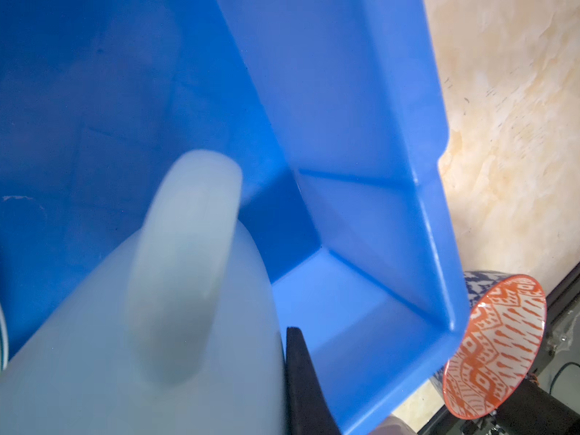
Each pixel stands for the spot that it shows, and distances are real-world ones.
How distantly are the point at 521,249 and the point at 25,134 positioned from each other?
45.2cm

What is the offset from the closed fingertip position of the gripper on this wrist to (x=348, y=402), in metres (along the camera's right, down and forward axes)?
(0.032, 0.023, 0.010)

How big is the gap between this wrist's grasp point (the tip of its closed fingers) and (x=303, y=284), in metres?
0.079

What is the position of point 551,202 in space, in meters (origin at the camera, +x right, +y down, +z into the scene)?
(0.307, -0.017, 0.313)

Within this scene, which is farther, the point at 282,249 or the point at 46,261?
the point at 282,249

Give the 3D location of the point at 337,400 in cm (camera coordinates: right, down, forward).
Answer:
(1.9, 7.2, 10.7)

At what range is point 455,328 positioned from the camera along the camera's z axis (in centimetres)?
11.6

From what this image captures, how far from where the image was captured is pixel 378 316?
5.13 inches

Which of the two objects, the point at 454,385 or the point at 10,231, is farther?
the point at 454,385

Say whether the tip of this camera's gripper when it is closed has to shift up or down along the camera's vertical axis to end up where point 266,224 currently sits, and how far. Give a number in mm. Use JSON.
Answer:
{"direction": "up", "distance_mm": 44}

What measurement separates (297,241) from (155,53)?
13.9cm

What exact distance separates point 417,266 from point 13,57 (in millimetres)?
206

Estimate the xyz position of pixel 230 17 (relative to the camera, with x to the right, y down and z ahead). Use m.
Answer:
(-0.033, -0.102, 0.127)

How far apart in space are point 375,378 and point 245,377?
69mm

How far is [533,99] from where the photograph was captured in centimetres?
25.9

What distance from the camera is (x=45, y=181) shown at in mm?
114

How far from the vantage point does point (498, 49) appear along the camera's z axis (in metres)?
0.225

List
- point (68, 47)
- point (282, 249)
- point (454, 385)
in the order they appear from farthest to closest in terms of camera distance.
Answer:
point (454, 385) > point (282, 249) > point (68, 47)

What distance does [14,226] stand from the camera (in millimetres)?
113

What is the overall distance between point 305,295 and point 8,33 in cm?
19.8

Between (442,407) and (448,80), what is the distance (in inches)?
13.52

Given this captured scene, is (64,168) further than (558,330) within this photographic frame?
No

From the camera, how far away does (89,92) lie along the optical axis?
4.47 inches

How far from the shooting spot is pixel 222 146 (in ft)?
0.478

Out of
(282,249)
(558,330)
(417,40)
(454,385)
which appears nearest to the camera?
(417,40)

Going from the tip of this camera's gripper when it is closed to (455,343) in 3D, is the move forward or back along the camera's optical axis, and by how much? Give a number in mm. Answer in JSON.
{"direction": "forward", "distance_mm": 20}

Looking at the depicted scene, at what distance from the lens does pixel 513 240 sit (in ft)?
0.985
